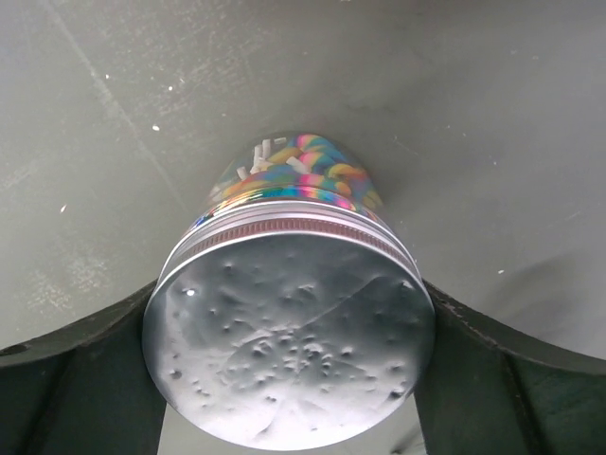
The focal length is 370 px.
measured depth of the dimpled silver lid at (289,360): 0.11 m.
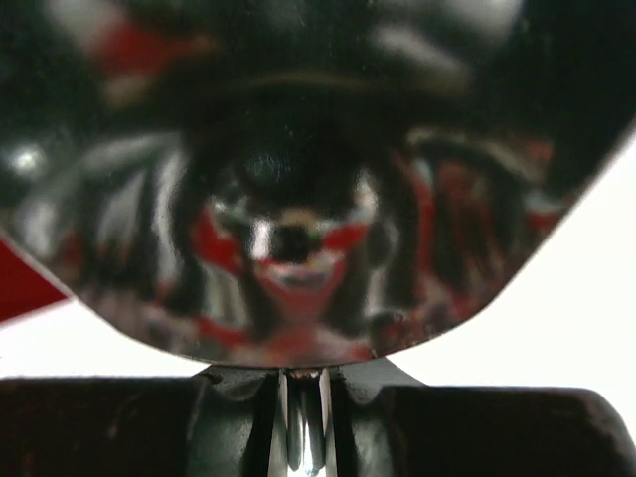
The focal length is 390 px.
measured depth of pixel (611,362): 0.35 m.
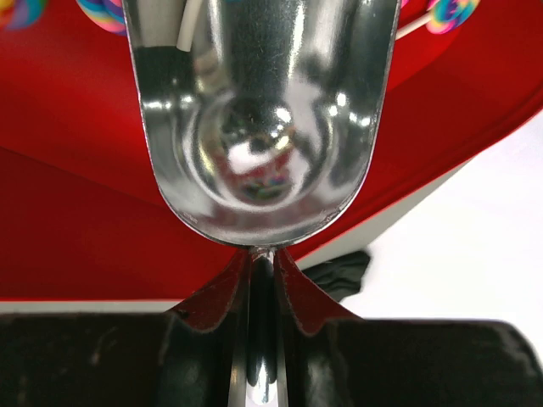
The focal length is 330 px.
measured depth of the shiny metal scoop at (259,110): 0.08 m.
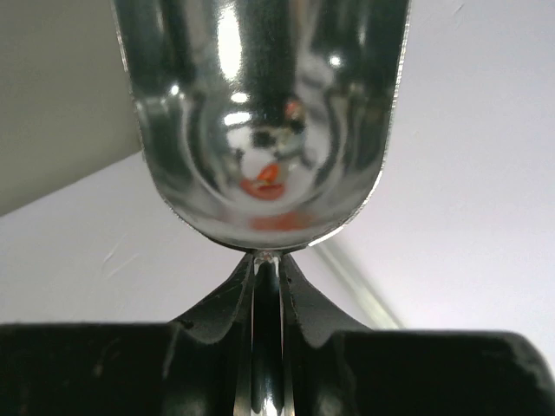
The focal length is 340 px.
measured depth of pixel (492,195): 0.44 m.
